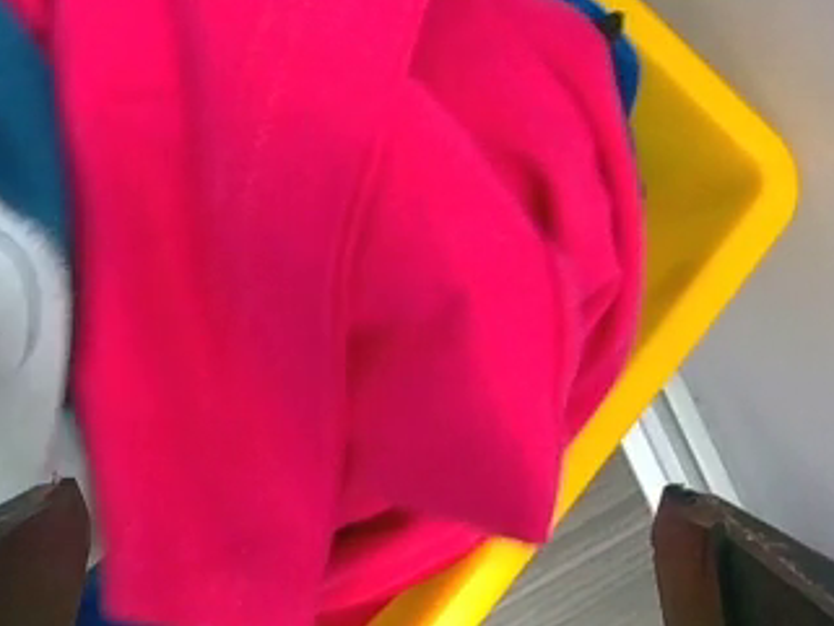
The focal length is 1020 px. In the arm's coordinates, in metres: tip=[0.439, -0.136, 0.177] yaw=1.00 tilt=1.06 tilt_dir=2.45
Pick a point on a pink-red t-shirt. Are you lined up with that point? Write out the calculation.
Pink-red t-shirt: at (310, 216)
Going straight down, the gripper lands at: (318, 532)
Error right in the picture ≈ -0.007 m
Error up in the picture ≈ 0.056 m
Picture right, in the arm's axes = (cos(yaw), sin(yaw)) = (cos(1.00), sin(1.00)) = (0.540, 0.841)
Picture up, in the arm's axes = (-sin(yaw), cos(yaw)) = (-0.841, 0.540)
Move = error right * picture right + error up * picture up = -0.007 * (0.540, 0.841) + 0.056 * (-0.841, 0.540) = (-0.051, 0.024) m
Target = tip + move = (0.439, -0.136) + (-0.051, 0.024) = (0.388, -0.112) m
Distance to move = sqrt((-0.051)^2 + 0.024^2) = 0.056 m
Lined up (within 0.02 m)? 0.056 >= 0.02, so no
